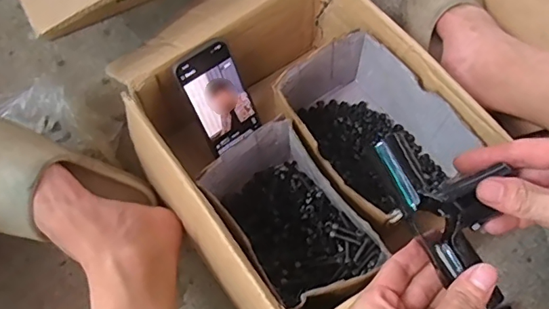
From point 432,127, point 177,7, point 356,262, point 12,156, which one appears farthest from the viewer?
point 177,7

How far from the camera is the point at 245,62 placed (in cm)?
61.3

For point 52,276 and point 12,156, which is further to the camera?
point 52,276

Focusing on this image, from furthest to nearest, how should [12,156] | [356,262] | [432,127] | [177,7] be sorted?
[177,7], [432,127], [356,262], [12,156]

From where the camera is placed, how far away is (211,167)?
507mm

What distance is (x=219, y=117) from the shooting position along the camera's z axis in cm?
58.0

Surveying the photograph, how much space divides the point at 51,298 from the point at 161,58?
29.9cm

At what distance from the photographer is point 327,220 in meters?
0.56

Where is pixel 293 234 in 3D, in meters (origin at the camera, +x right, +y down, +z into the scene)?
(0.021, 0.090, 0.548)

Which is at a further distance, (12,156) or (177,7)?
(177,7)

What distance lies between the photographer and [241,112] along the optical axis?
0.59m

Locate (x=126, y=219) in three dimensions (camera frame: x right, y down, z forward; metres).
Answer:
(-0.148, 0.065, 0.489)

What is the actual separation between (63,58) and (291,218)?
0.41 m

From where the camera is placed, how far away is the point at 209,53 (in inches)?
21.40

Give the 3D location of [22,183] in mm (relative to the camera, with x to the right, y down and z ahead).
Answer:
(-239, 27, 464)

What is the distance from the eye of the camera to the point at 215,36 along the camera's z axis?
0.55 metres

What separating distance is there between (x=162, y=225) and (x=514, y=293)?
0.40 meters

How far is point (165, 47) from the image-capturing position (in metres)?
0.56

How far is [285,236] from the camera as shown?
545 millimetres

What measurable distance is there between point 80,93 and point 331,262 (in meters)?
0.40

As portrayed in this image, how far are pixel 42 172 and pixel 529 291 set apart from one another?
542 mm

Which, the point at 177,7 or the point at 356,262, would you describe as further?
the point at 177,7

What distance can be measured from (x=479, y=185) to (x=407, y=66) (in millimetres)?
272
